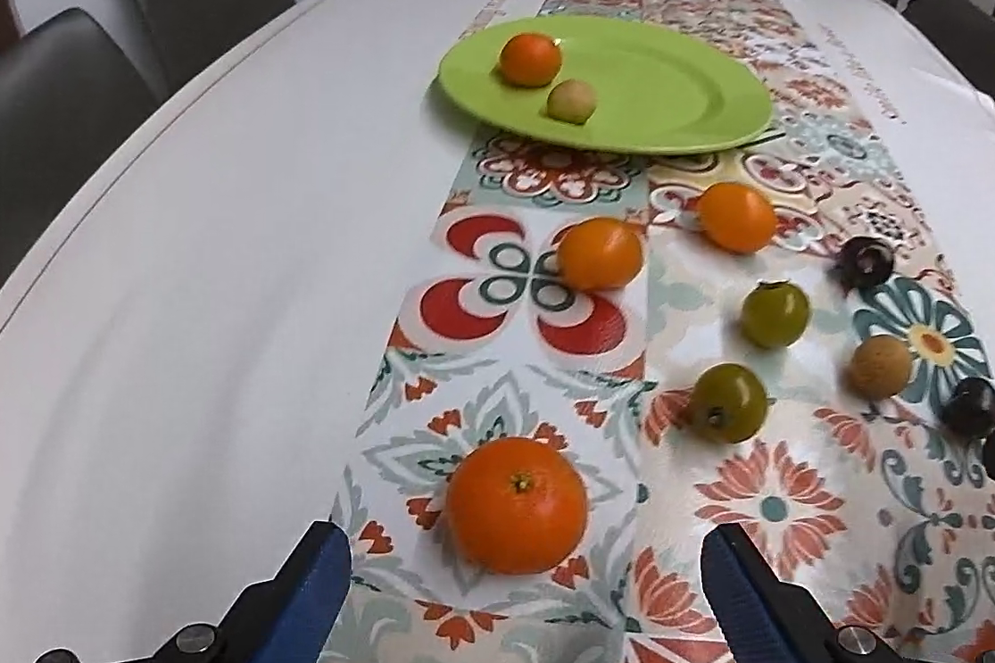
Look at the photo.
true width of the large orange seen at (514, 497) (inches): 1.6
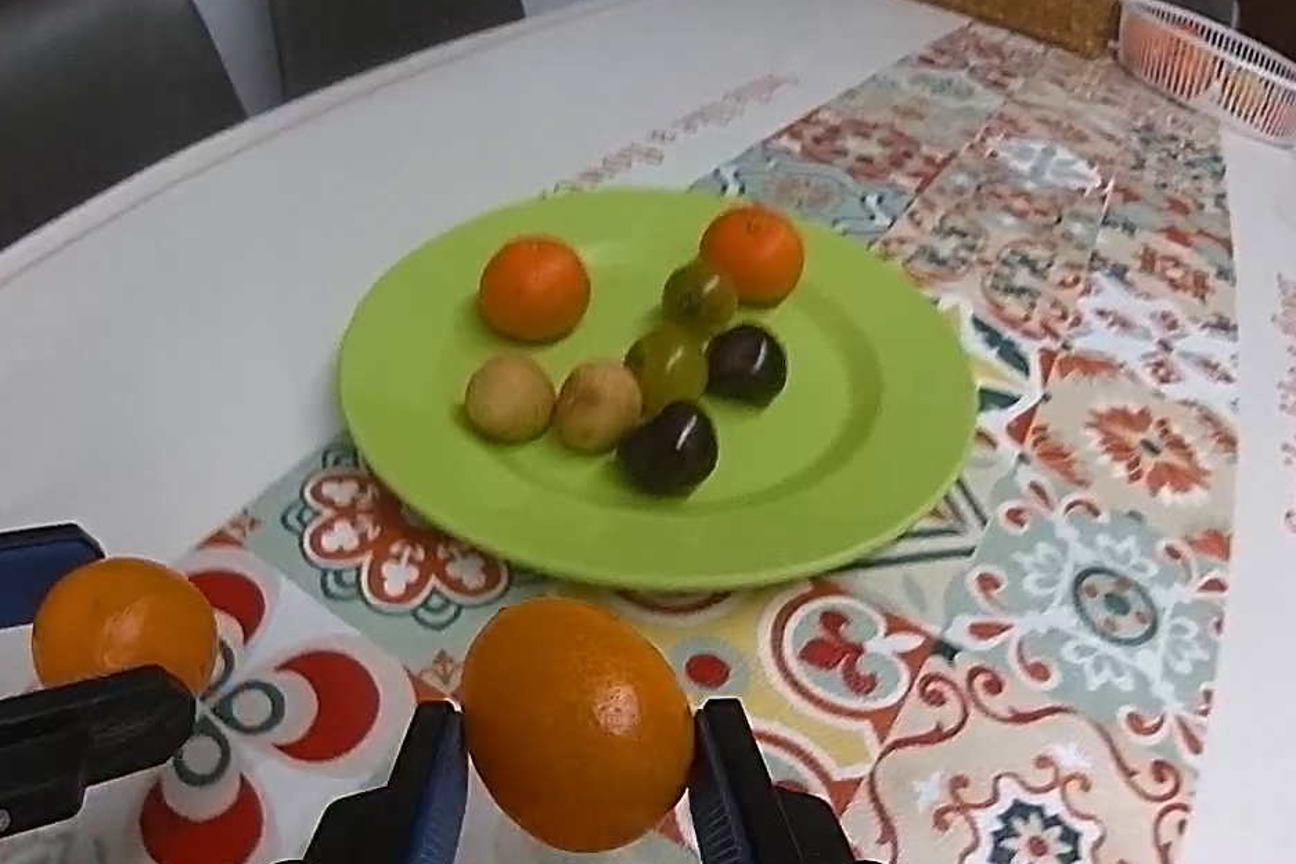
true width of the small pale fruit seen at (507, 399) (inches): 1.1
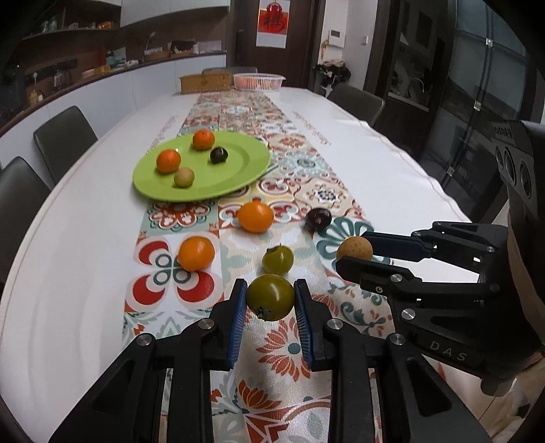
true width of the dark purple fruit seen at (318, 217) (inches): 1.2
